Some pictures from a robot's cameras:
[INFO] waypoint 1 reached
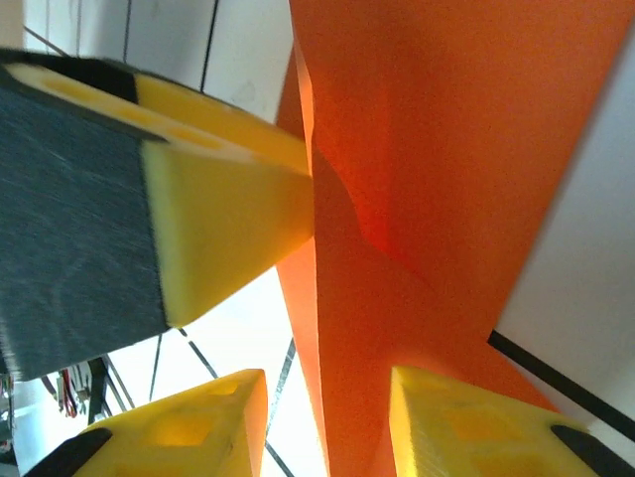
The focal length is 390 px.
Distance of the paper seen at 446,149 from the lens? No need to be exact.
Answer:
about 0.10m
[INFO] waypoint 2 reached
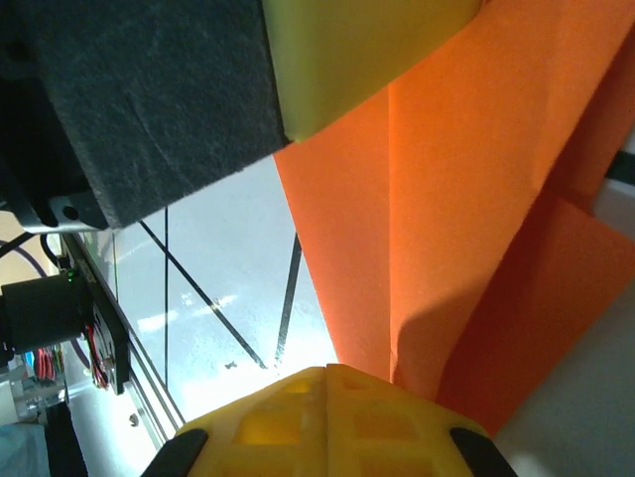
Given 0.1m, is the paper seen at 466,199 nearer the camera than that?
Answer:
yes
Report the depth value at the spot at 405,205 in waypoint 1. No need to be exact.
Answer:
about 0.11m
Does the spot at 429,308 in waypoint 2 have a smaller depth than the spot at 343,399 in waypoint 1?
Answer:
yes
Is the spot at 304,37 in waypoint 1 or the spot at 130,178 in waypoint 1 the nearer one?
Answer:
the spot at 130,178 in waypoint 1
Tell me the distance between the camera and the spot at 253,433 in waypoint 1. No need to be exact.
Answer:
about 0.08m
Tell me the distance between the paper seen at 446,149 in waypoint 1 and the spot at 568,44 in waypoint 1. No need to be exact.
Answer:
about 0.03m
